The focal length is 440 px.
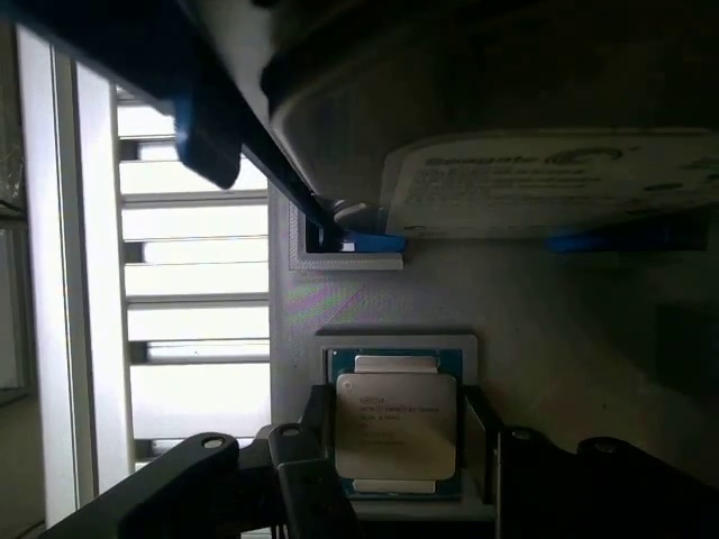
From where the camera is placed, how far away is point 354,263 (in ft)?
0.424

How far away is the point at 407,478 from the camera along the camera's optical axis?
14.8 cm

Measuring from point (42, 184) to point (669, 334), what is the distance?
245mm

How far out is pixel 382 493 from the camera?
15.4 centimetres

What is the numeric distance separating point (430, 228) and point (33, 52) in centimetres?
16.9

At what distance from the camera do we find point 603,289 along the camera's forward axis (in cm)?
16.2

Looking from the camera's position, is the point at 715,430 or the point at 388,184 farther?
the point at 715,430

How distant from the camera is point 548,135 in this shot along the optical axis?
0.042m

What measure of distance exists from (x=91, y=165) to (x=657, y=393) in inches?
9.21

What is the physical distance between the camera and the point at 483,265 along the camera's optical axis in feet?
0.533

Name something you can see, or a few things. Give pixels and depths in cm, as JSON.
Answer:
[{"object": "cpu", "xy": [396, 426], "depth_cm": 14.7}]

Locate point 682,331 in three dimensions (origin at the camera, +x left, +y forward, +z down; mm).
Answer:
(-119, 160, 21)

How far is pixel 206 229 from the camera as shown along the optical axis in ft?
0.567

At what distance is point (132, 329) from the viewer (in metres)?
0.175

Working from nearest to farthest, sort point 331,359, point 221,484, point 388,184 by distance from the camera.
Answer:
point 388,184 < point 221,484 < point 331,359

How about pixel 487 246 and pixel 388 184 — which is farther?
pixel 487 246

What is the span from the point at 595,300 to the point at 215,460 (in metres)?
0.140

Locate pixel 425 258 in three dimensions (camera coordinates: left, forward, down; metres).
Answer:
(-0.024, 0.163, -0.006)
